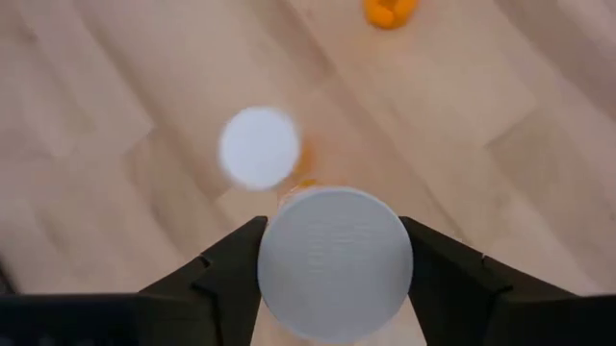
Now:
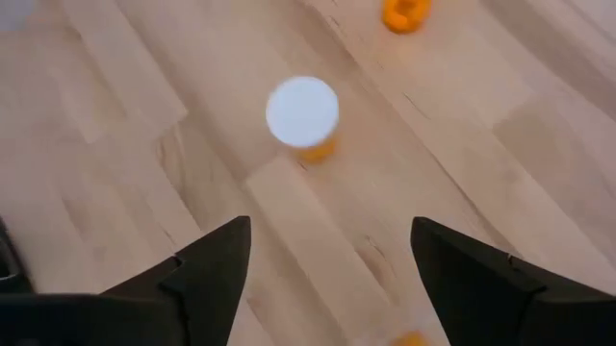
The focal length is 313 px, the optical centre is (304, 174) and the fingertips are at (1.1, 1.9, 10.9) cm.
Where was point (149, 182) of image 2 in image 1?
[121, 198]
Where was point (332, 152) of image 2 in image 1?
[309, 170]
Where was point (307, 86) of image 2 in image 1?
[265, 119]
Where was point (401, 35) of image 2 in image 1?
[386, 30]
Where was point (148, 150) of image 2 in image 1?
[118, 166]
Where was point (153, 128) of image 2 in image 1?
[121, 143]
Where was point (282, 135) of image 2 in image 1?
[239, 176]
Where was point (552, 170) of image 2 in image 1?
[550, 194]
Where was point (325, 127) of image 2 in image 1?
[286, 167]
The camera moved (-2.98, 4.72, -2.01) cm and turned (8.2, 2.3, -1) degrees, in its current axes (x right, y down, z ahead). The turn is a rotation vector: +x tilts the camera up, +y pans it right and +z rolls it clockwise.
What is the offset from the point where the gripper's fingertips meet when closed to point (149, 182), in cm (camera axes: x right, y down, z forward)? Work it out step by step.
In image 1: (121, 198)
Lens distortion: small
Corrected for the turn = (121, 198) rotated by (-8.2, -2.3, 1) degrees = (99, 242)
Shift in y = 242 − 182 = 60 px
Pixels from centre = 242 − 174 = 68 px
Depth = (focal length × move down − pixels from centre × move ahead) ÷ shift = (313 × 4.72 − 68 × (-2.01)) ÷ 60 = (1477.36 − (-136.68)) ÷ 60 = 1614.04 ÷ 60 = 26.9 cm
Right of the camera = (x − centre x) × depth ÷ focal length = (149 − 304) × 26.9 ÷ 313 = -13.3 cm
Down from the camera = (y − centre y) × depth ÷ focal length = (182 − 174) × 26.9 ÷ 313 = 0.7 cm
Offset = (right, down, depth) − fingertips = (-13.3, 0.7, 26.9) − (1.1, 1.9, 10.9) = (-14.4, -1.2, 16.0) cm
Between the fingers? no
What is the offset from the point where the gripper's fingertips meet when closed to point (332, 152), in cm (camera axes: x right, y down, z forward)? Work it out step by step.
In image 1: (309, 170)
Lens distortion: small
Corrected for the turn = (309, 170) rotated by (-8.2, -2.3, 1) degrees = (296, 215)
Shift in y = 215 − 152 = 63 px
Pixels from centre = 215 − 174 = 41 px
Depth = (focal length × move down − pixels from centre × move ahead) ÷ shift = (313 × 4.72 − 41 × (-2.01)) ÷ 63 = (1477.36 − (-82.41)) ÷ 63 = 1559.77 ÷ 63 = 24.8 cm
Right of the camera = (x − centre x) × depth ÷ focal length = (332 − 304) × 24.8 ÷ 313 = 2.2 cm
Down from the camera = (y − centre y) × depth ÷ focal length = (152 − 174) × 24.8 ÷ 313 = -1.7 cm
Offset = (right, down, depth) − fingertips = (2.2, -1.7, 24.8) − (1.1, 1.9, 10.9) = (1.1, -3.6, 13.9) cm
Between the fingers? no
